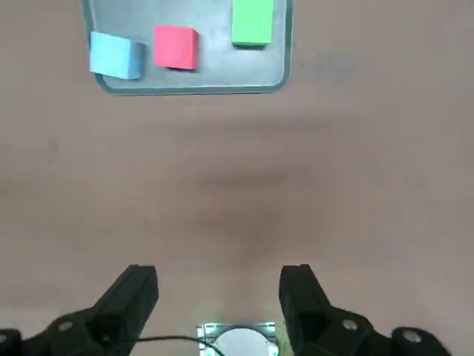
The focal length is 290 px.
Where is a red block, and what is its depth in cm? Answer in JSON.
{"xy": [176, 44], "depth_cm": 43.9}
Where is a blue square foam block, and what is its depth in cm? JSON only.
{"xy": [115, 55], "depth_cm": 45.0}
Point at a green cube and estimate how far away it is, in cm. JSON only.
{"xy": [252, 15], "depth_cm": 42.4}
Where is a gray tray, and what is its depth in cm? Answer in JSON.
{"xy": [229, 70], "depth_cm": 51.1}
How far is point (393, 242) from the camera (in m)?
0.638
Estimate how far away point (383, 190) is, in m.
0.593
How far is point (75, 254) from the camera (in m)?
0.650
